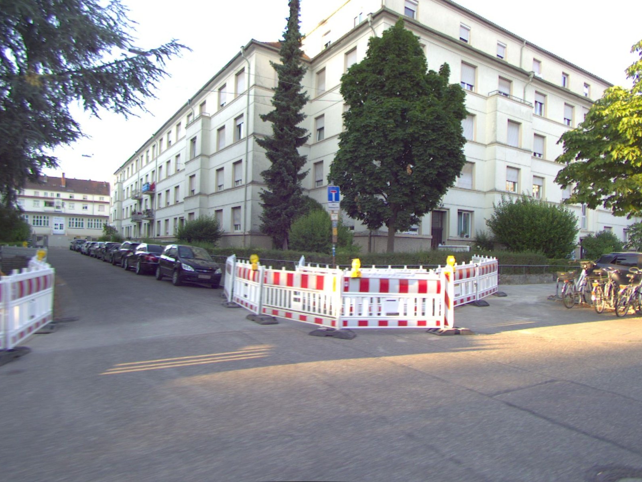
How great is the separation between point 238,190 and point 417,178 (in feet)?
48.0

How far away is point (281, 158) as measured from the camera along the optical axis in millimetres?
20018

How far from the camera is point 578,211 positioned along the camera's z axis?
114 ft

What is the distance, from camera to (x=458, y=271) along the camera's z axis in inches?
409

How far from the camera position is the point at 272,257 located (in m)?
15.2

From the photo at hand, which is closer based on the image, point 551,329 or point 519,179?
point 551,329

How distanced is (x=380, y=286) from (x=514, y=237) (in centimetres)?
1829

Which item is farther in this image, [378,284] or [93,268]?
[93,268]

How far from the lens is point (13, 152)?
449 inches

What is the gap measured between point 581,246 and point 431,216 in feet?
44.1

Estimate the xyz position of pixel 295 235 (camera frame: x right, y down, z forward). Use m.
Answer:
(-0.99, -0.18, 15.28)

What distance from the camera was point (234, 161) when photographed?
89.6ft

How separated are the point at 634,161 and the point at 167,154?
39864 mm

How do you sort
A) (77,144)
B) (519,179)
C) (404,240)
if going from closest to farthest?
(77,144) → (404,240) → (519,179)

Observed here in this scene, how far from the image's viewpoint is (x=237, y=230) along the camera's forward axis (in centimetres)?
2611

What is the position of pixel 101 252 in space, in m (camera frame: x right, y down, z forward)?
(-16.28, 0.79, 28.69)

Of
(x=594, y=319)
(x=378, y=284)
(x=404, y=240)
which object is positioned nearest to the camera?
(x=378, y=284)

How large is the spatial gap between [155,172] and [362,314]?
43.8 meters

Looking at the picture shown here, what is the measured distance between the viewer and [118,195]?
214 ft

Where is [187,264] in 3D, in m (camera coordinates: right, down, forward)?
(-4.84, 0.83, 14.07)

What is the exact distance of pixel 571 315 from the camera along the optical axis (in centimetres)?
964

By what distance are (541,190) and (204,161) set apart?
85.9 ft

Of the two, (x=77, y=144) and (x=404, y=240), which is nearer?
(x=77, y=144)
